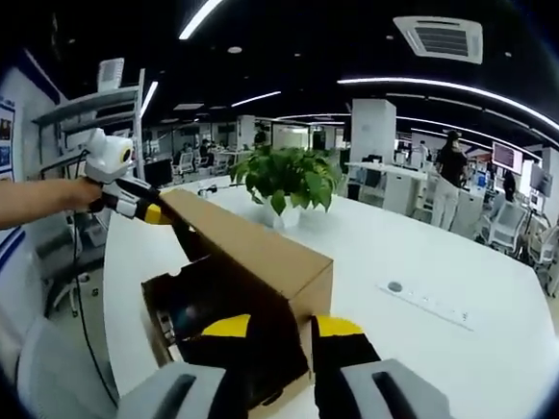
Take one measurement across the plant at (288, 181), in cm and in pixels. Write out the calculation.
Actual size ≈ 37.6 cm
Edge pixels: (230, 177), (336, 185)
Apparent size = √((336 − 230)² + (185 − 177)²) = 106 px
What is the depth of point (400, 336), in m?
0.29
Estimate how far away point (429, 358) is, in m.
0.23
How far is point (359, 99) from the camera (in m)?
4.42
